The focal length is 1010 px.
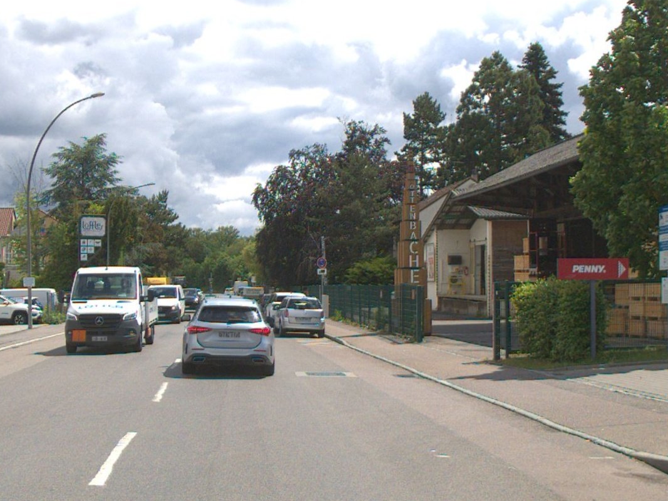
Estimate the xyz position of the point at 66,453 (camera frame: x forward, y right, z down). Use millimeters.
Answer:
(9642, -2613, 1892)

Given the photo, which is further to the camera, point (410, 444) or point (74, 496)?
point (410, 444)

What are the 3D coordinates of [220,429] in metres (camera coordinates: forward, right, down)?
(11.55, -1.31, 1.97)

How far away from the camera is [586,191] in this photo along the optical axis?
22650 mm

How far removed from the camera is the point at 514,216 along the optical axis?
5157 centimetres

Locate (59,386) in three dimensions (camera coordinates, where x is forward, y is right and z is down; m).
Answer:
(17.08, -4.73, 2.23)

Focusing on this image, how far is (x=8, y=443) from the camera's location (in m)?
10.4

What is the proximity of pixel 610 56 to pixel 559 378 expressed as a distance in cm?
708

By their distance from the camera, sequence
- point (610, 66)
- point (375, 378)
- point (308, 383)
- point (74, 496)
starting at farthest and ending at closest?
1. point (610, 66)
2. point (375, 378)
3. point (308, 383)
4. point (74, 496)

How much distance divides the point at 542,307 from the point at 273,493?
49.6ft

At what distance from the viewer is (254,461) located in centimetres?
951

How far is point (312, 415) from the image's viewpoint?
13.3 m

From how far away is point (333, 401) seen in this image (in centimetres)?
1519

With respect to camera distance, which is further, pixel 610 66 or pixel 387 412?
pixel 610 66

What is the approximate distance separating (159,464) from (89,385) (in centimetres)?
847

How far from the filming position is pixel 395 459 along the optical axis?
32.2 feet

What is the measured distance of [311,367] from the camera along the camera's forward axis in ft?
72.6

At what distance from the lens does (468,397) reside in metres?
16.6

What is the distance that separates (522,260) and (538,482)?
37796mm

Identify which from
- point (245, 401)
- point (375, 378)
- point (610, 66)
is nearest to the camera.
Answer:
point (245, 401)

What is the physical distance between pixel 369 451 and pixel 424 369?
39.0ft

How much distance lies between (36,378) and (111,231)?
59827mm

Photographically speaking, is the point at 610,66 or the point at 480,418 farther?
the point at 610,66
